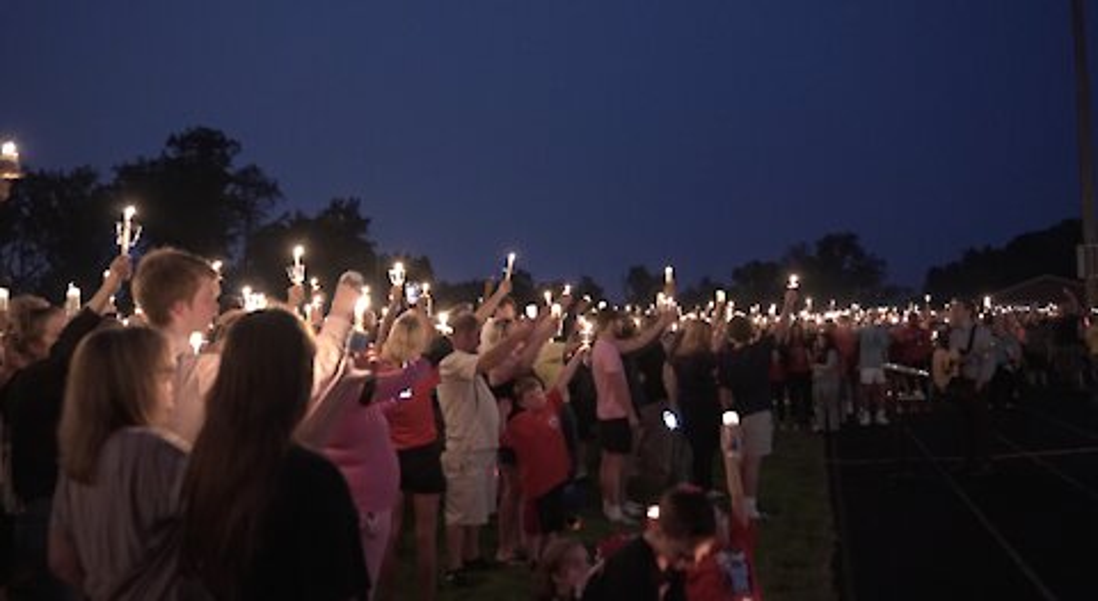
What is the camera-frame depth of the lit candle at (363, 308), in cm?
474.6
